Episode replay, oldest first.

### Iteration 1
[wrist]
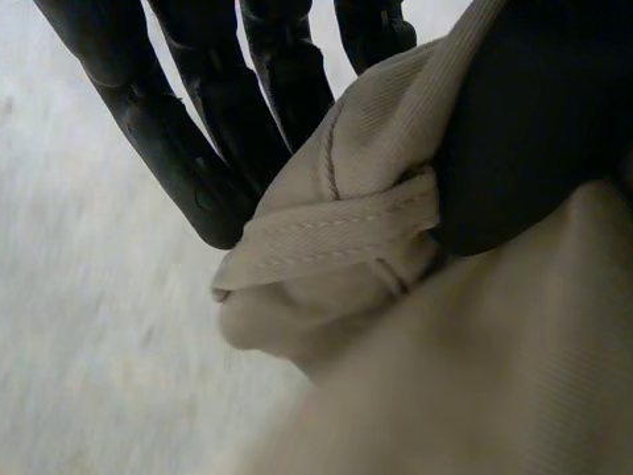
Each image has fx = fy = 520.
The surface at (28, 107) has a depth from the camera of 52.7 centimeters.
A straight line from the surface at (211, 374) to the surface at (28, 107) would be 31.9 centimeters long.

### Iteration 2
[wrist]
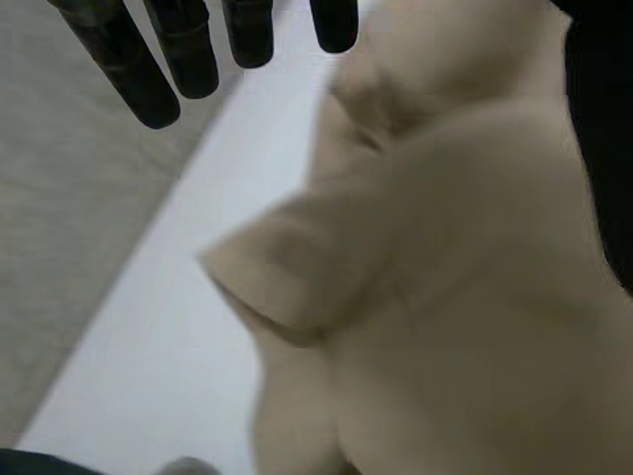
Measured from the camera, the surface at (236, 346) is 35.6 centimeters away.
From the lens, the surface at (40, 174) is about 56.9 centimeters away.
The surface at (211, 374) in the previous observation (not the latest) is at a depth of 46.6 centimeters.

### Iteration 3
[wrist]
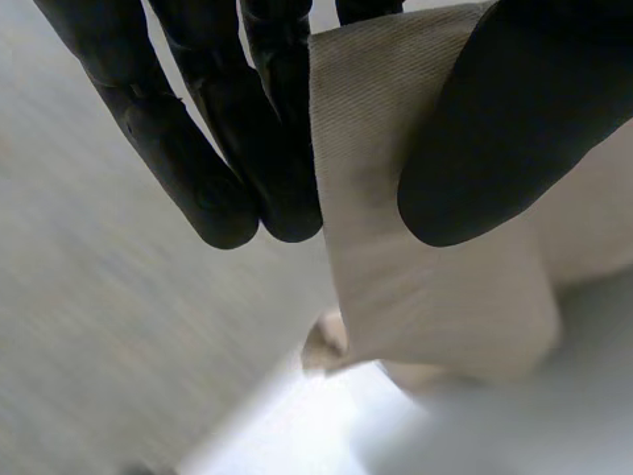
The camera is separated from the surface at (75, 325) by 58.2 centimeters.
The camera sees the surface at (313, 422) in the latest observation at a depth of 49.6 centimeters.
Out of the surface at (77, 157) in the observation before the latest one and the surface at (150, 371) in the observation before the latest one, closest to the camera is the surface at (150, 371) in the observation before the latest one.
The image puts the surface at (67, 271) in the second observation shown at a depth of 58.9 centimeters.
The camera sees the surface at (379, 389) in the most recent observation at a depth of 46.6 centimeters.
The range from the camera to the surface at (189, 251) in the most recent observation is 61.0 centimeters.
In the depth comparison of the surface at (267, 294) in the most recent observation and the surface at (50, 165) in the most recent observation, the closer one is the surface at (50, 165) in the most recent observation.
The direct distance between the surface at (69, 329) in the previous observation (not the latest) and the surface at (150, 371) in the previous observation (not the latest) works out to 21.8 centimeters.
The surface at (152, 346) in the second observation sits 45.0 centimeters from the camera.
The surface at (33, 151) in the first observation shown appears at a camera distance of 51.7 centimeters.
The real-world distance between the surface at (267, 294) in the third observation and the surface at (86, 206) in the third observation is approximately 22.5 centimeters.
